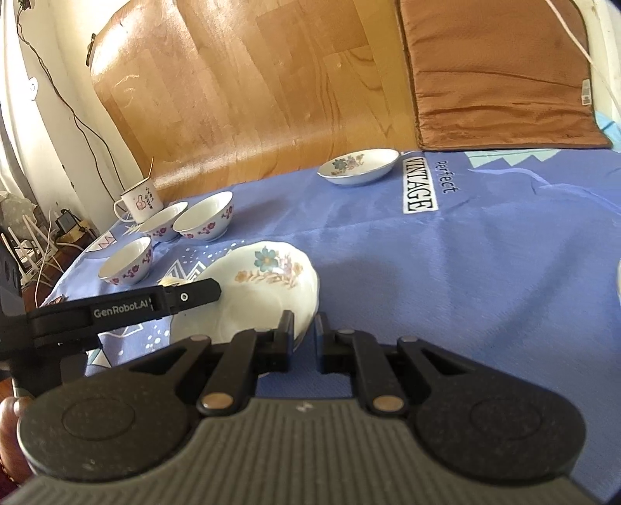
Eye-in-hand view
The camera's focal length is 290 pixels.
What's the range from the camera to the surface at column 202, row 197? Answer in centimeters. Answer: It's about 59.7 cm away.
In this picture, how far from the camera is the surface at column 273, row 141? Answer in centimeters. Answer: Around 56.4 cm.
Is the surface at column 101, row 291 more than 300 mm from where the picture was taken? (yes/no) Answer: yes
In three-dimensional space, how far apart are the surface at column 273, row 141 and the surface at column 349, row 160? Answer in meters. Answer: Roughly 0.206 m.
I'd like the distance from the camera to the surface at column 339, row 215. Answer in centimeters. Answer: Somewhere near 31.0 cm.
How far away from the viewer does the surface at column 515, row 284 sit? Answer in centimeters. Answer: 15.3 cm from the camera.
